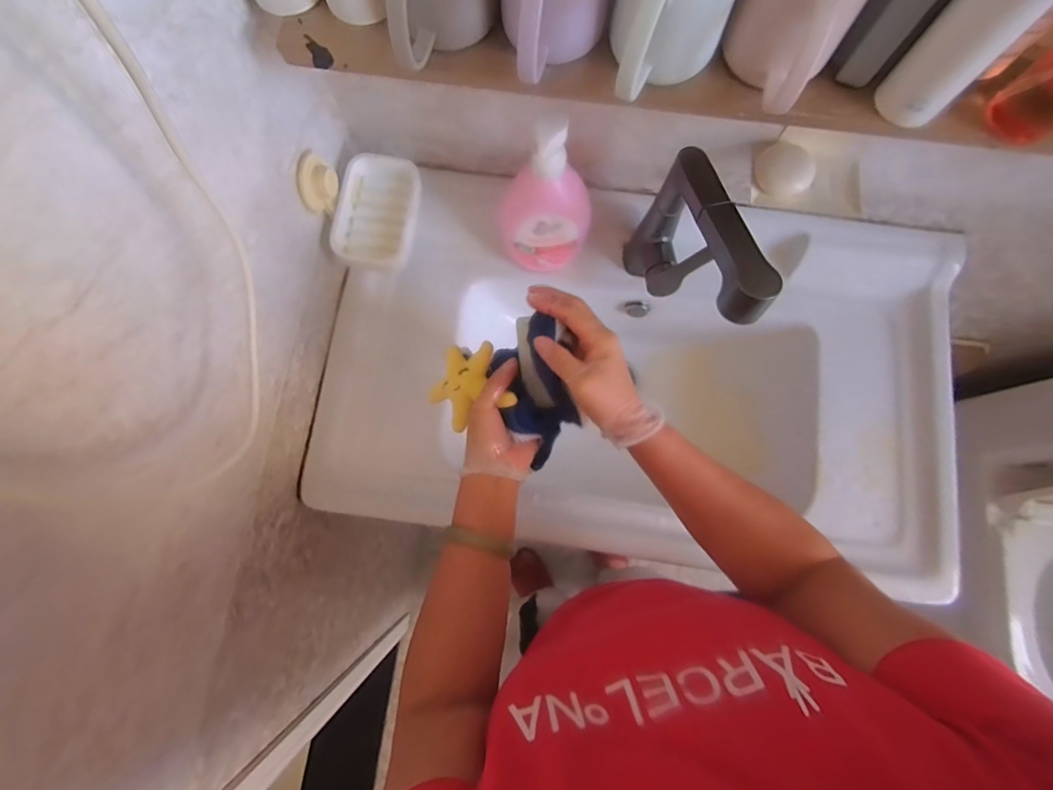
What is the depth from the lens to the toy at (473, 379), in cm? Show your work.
Opposite edges: (487, 341), (458, 433)
Physical span across the line of sight ≈ 9.7 cm
Apparent span = √((487 - 458)² + (433 - 341)²) = 96 px
Focal length ≈ 470 px
Depth = focal length × physical span / apparent span = 470 × 9.7 / 96 = 47.5 cm
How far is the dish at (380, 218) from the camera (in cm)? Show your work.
Opposite edges: (386, 156), (364, 267)
Physical span across the line of sight ≈ 13.6 cm
Apparent span = √((386 - 364)² + (267 - 156)²) = 113 px
Depth = focal length × physical span / apparent span = 470 × 13.6 / 113 = 56.6 cm
